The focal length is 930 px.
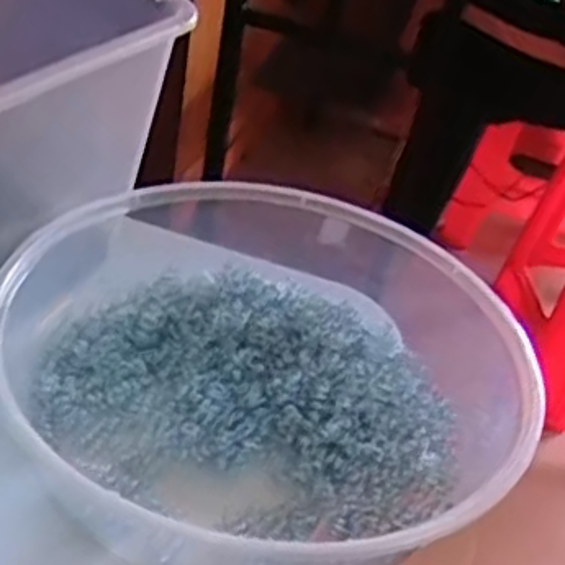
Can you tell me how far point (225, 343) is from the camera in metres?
0.45

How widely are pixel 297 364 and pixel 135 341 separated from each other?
8.0 centimetres

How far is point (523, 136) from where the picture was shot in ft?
8.18

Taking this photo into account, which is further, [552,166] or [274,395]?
[552,166]

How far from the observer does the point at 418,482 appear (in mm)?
407

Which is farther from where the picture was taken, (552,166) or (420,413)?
(552,166)

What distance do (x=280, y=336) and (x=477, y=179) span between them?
5.496ft

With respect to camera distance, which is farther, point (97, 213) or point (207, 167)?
point (207, 167)

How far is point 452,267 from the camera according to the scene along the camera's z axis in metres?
0.47

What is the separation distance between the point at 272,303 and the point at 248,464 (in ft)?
0.32

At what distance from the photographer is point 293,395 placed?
1.394 ft

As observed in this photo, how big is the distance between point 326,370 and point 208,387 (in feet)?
0.18

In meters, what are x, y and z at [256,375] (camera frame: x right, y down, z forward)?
(-0.012, 0.044, 0.434)

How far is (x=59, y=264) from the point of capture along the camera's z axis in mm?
504

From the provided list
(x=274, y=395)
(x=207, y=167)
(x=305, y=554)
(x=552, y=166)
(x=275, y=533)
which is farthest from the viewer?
(x=552, y=166)

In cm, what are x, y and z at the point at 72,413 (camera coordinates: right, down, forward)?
(-9.4, 5.9, 40.9)

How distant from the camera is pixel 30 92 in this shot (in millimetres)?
358

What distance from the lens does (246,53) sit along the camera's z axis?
1653 mm

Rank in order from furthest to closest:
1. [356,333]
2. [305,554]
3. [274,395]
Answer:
[356,333], [274,395], [305,554]

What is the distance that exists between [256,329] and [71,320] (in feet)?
0.30

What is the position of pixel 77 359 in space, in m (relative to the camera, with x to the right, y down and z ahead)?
(-0.096, 0.036, 0.433)

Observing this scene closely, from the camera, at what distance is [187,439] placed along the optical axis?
40.6 centimetres

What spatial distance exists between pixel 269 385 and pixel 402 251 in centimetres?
11.0
